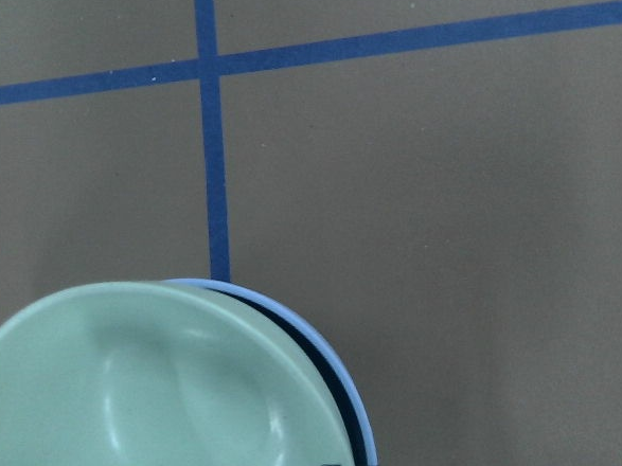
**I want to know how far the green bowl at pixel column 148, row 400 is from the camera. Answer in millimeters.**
about 197 mm

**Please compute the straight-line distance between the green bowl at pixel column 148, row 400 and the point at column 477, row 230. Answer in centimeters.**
about 15.7 cm

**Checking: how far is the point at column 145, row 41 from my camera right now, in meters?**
about 0.244 m

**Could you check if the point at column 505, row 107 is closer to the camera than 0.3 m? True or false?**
true

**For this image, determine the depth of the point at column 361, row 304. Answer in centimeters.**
about 22.6 cm

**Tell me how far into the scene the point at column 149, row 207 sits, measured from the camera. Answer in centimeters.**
about 24.4 cm

